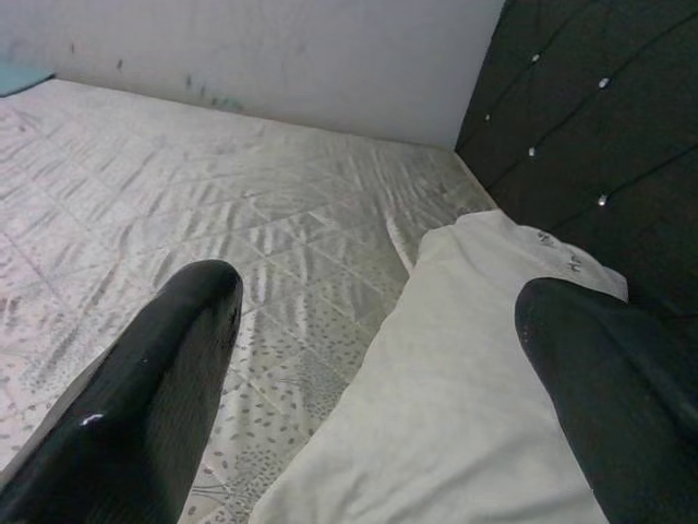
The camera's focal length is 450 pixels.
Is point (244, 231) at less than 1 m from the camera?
yep

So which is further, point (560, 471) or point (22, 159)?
point (22, 159)

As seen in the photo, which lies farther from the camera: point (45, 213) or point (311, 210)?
point (311, 210)

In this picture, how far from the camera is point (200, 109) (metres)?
1.220

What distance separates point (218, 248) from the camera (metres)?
0.709

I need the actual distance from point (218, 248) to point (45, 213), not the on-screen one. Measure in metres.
0.269

